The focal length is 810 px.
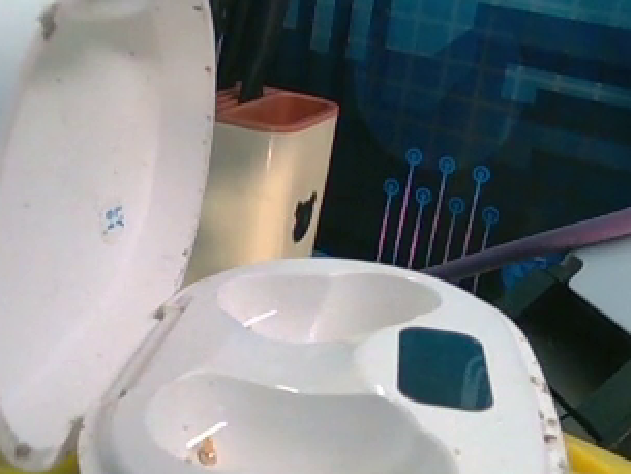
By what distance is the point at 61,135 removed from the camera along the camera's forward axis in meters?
0.072

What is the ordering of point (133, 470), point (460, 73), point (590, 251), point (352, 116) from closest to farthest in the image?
point (133, 470) < point (590, 251) < point (460, 73) < point (352, 116)

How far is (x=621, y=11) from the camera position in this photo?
70.9 centimetres

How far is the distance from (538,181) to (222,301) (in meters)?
0.740

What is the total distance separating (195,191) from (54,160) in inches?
1.12

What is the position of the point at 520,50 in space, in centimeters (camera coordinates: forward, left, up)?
(75.9, -19.6, 17.8)

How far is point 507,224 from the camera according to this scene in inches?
31.94

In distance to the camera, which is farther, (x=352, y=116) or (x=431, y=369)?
(x=352, y=116)

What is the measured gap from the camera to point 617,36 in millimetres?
717

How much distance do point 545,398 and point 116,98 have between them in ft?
0.166

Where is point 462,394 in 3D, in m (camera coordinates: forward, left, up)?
(0.069, -0.012, -0.013)

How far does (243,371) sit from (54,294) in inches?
0.80

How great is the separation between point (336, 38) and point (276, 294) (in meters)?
0.785

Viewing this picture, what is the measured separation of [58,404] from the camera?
0.069 meters

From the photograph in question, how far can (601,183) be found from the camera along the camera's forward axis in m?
0.758

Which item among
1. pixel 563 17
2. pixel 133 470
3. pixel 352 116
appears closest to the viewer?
pixel 133 470

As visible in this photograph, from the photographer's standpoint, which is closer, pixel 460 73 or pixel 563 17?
pixel 563 17

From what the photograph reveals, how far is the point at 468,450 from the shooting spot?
62 millimetres

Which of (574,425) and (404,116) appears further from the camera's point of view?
(404,116)

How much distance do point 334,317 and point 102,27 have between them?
0.125 ft

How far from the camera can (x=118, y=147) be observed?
0.278 feet

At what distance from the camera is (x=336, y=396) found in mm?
63

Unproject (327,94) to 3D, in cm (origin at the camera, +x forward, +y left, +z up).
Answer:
(86.5, -1.3, 15.5)
